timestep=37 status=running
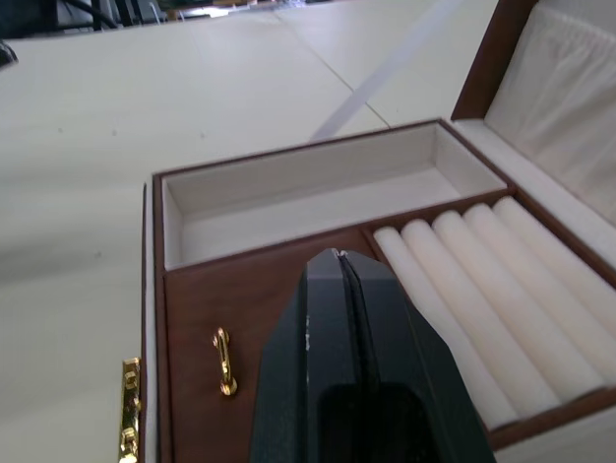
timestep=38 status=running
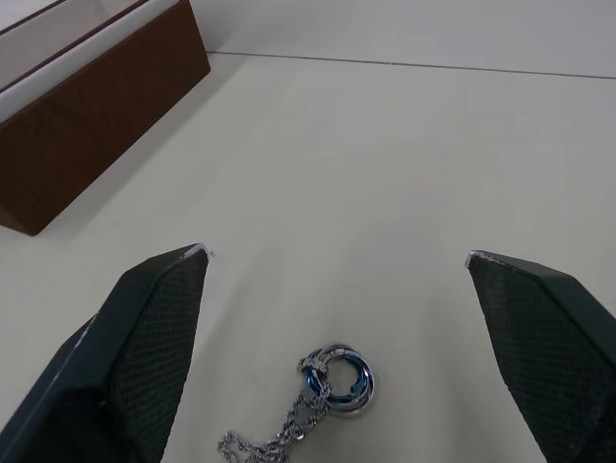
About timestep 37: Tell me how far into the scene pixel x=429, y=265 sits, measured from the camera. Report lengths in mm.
Around 140 millimeters.

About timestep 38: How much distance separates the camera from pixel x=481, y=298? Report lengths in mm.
Around 95 millimeters.

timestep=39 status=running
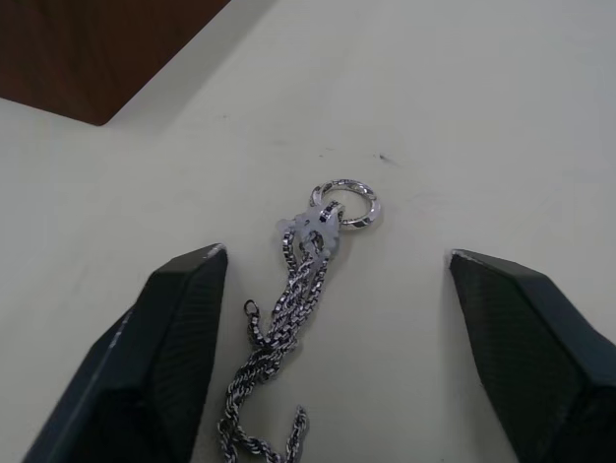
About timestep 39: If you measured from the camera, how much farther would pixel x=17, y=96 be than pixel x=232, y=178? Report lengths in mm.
My estimate is 22 millimeters.

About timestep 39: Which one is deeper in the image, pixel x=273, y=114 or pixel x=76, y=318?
Pixel x=273, y=114.

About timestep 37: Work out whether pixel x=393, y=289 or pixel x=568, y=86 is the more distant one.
pixel x=568, y=86

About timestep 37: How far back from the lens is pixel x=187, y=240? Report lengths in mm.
The camera is 190 millimeters from pixel x=187, y=240.

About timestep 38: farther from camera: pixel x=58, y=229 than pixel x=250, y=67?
no

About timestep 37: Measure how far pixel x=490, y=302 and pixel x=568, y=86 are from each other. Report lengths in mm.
Somewhere around 112 millimeters.

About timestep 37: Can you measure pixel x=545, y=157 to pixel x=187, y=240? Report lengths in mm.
Roughly 178 millimeters.

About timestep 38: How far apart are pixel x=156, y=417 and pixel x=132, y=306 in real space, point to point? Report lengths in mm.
Close to 20 millimeters.

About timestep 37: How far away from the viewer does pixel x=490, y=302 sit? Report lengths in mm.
Roughly 128 millimeters from the viewpoint.

